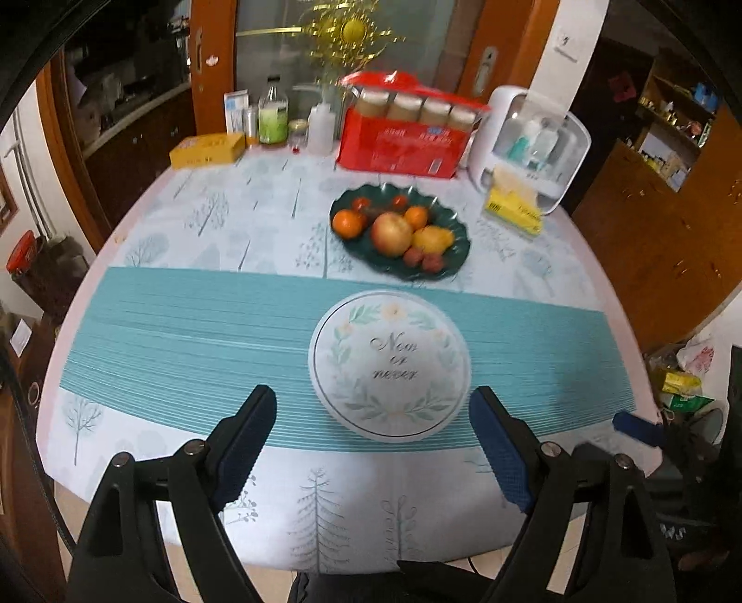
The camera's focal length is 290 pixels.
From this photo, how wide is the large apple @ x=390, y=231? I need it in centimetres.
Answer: My estimate is 6.3cm.
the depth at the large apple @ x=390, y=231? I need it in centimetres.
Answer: Roughly 38.7cm from the viewpoint.
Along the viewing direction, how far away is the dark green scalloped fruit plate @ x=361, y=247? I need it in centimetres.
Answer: Around 42.5cm.
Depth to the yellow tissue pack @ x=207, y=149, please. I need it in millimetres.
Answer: Around 503mm.
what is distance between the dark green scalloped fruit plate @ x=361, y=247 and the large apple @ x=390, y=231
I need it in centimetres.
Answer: Looks like 5.7cm.
